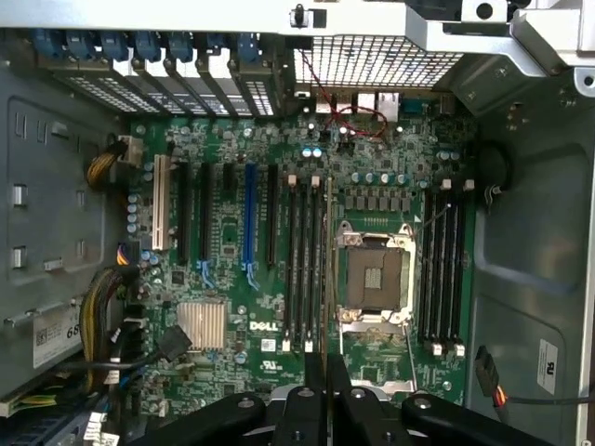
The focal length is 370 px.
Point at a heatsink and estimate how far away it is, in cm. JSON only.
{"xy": [201, 320], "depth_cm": 34.2}
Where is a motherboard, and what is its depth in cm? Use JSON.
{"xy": [292, 237], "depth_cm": 34.0}
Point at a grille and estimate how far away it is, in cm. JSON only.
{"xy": [348, 60], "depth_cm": 25.3}
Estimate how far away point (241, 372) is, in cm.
34.8
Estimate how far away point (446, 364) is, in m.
0.343
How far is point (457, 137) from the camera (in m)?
0.337
